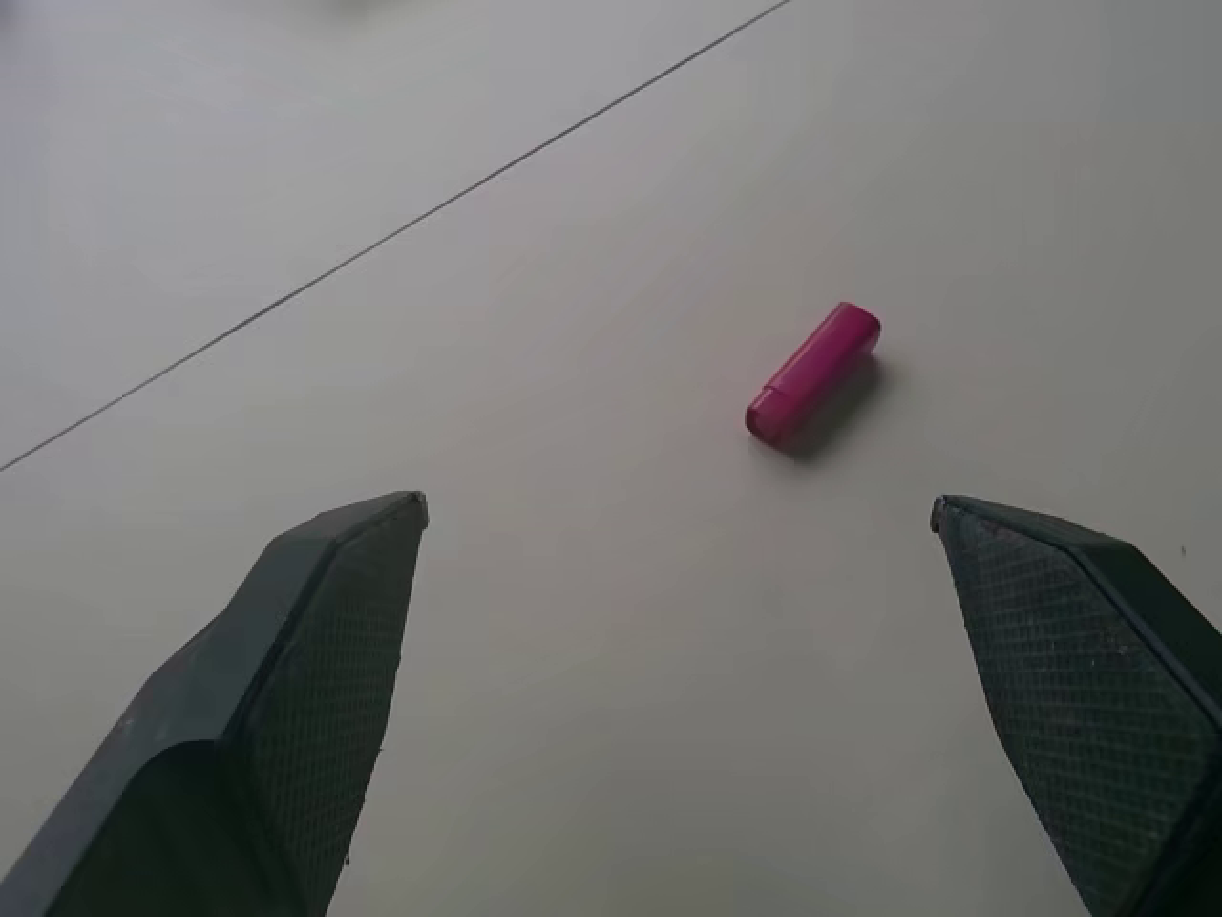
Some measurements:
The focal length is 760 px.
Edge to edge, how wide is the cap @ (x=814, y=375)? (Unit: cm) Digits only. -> 1
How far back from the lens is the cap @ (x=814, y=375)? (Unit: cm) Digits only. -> 15
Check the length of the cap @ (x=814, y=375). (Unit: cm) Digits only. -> 4
